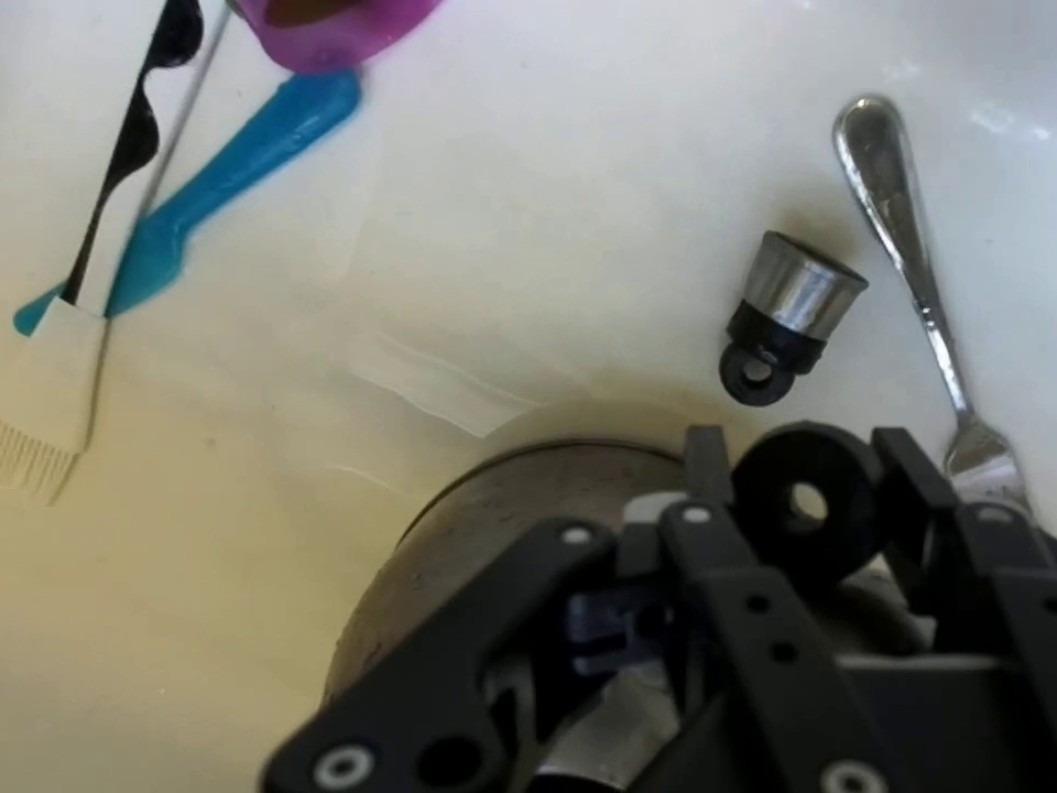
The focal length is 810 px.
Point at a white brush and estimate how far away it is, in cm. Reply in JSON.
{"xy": [42, 416], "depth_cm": 33.0}
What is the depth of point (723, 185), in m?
0.305
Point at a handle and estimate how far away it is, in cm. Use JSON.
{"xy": [869, 130], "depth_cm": 29.6}
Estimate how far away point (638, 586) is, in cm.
11.8
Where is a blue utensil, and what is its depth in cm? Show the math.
Pixel: (316, 100)
Endpoints: (111, 291), (347, 70)
Span in the image = √((347 − 111)² + (291 − 70)²) = 323 px
Real span ≈ 13.0 cm
Distance = focal length × real span / span in the image = 810 × 13.0 / 323 = 32.6 cm
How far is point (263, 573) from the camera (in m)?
0.352
